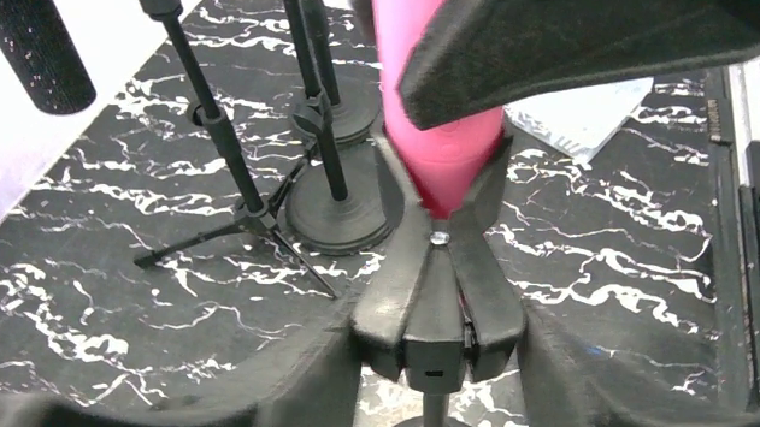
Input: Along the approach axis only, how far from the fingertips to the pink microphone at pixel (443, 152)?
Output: about 23 mm
